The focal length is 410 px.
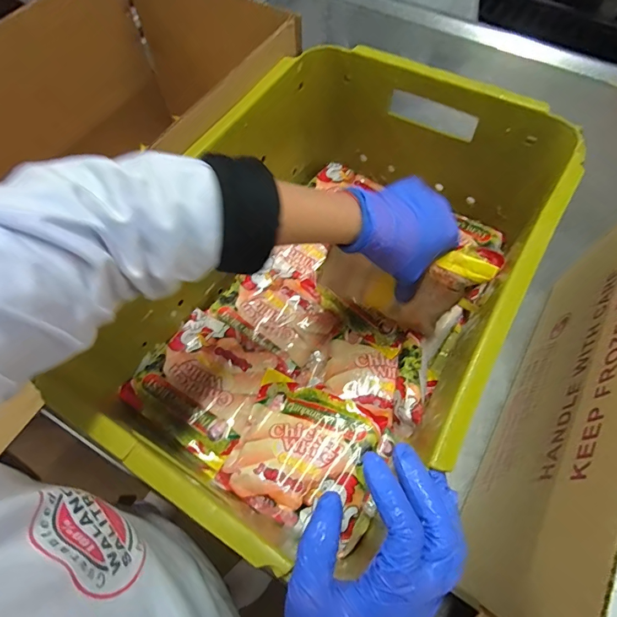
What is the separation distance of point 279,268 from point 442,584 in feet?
1.435

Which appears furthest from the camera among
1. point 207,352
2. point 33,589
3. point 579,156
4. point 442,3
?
point 442,3

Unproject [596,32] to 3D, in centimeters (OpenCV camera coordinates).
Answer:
(146.2, -140.0, 207.7)

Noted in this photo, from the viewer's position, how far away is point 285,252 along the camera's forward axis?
597 millimetres

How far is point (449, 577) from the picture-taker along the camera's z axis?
0.777 feet

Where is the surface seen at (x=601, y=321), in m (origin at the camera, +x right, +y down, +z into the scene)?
(0.278, 0.012, 0.387)

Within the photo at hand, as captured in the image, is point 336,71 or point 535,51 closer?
point 336,71

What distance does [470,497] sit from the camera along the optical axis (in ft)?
1.574

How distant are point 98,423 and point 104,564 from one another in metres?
0.103

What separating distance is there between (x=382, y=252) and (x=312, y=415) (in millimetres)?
216

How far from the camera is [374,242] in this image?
349mm

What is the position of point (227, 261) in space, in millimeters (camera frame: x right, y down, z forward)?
(-66, -38, 332)

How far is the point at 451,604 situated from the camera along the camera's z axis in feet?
1.491

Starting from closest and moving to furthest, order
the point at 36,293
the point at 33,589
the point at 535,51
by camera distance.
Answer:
1. the point at 33,589
2. the point at 36,293
3. the point at 535,51

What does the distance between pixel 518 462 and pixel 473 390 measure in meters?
0.164

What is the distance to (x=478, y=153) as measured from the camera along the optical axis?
1.710 ft

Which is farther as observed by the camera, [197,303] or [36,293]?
[197,303]

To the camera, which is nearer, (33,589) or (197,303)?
(33,589)

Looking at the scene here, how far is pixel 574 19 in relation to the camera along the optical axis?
6.686 ft

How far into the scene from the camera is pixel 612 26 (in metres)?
2.041

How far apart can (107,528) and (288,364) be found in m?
0.308

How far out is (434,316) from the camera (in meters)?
0.471

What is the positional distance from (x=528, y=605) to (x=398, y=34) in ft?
3.814
